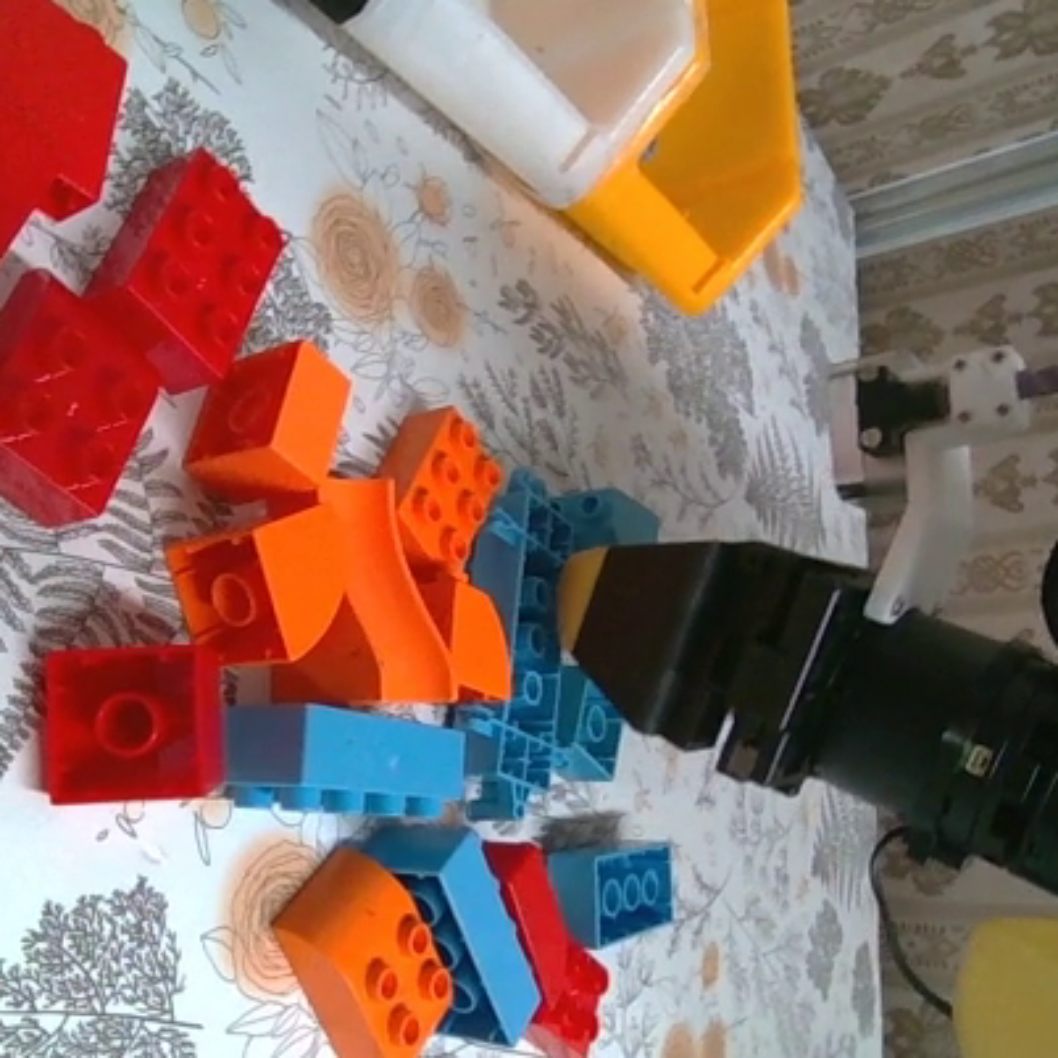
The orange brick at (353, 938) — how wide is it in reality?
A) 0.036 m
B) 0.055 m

A

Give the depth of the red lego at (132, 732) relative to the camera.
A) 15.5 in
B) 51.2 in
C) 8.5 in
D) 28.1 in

C

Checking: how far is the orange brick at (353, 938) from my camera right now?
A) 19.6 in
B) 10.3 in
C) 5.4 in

B

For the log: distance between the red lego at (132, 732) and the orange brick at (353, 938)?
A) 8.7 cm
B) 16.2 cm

A

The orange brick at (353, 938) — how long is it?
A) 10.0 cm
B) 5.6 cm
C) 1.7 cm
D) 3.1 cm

B

